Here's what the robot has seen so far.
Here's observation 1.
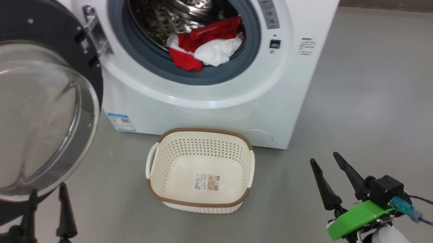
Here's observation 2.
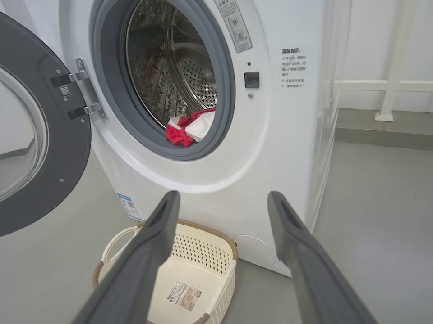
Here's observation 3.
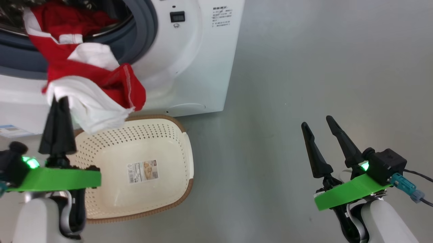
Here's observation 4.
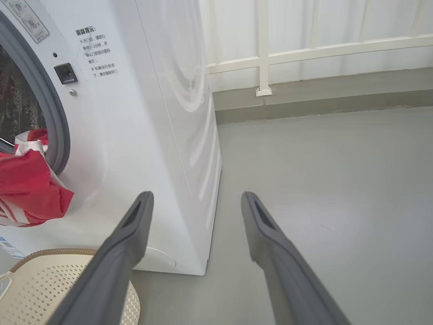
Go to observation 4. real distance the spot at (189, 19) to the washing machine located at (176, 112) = 22.1 cm
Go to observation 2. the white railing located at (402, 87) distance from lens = 84.8 cm
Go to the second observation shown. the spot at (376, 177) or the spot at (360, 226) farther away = the spot at (376, 177)
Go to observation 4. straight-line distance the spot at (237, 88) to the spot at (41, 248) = 98.6 cm
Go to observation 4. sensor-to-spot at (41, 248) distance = 48.9 cm
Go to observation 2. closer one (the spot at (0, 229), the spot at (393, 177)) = the spot at (0, 229)
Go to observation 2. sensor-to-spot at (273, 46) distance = 26.3 cm
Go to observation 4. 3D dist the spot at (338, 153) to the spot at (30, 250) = 95.0 cm
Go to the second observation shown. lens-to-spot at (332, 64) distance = 30.9 cm
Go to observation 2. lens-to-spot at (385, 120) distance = 92.1 cm
